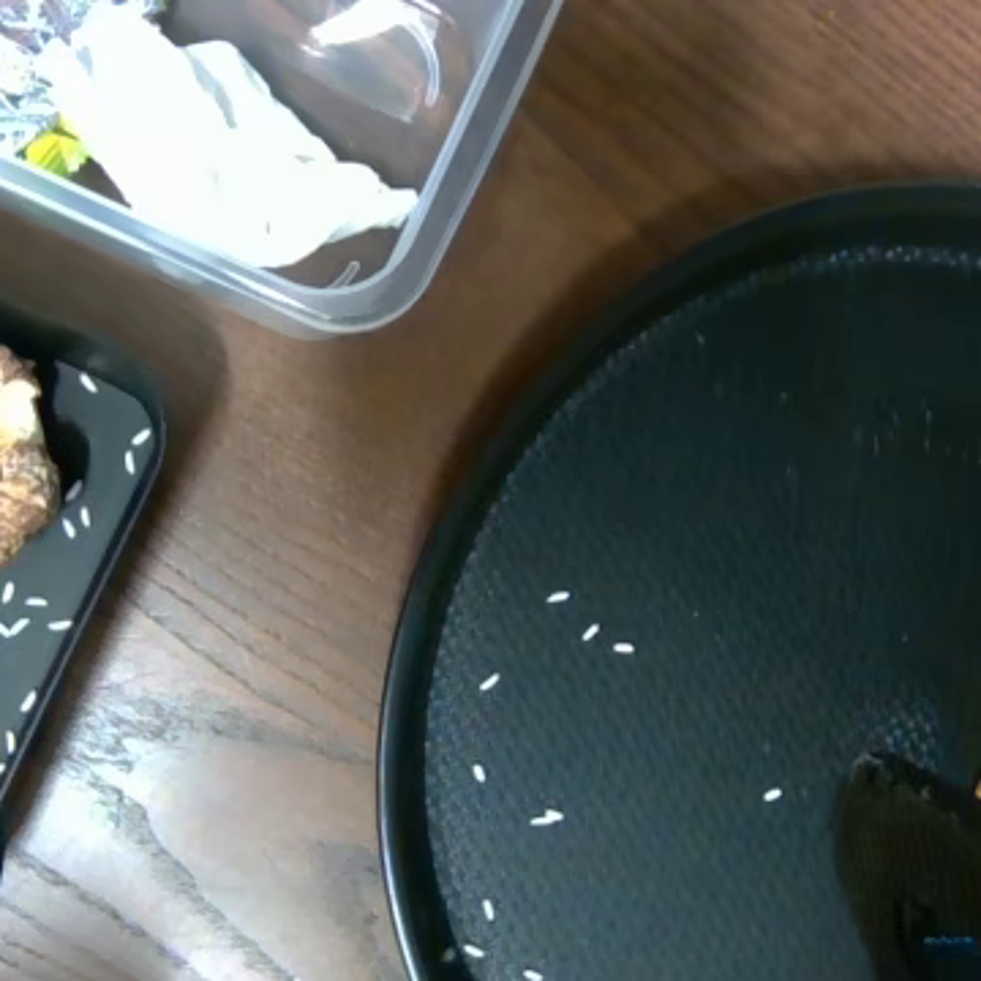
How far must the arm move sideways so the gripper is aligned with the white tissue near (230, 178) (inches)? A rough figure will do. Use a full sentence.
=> The horizontal offset in the image from the tool tip to the white tissue near (230, 178) is 2 in to the left.
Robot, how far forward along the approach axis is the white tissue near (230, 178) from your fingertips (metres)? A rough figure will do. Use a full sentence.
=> The forward offset of the white tissue near (230, 178) from the gripper's fingertips along the gripper's pointing direction is 0.19 m.
